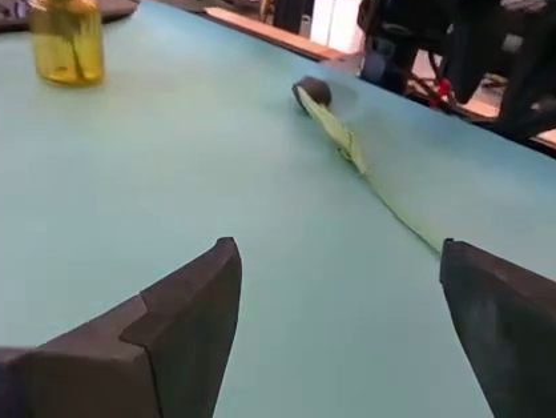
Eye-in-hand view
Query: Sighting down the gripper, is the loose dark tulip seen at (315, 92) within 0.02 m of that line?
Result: yes
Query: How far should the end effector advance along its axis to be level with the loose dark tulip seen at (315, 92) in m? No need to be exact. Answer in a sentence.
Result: Depth-wise, along the approach, the loose dark tulip seen at (315, 92) lies in front of the fingers by 0.35 m.
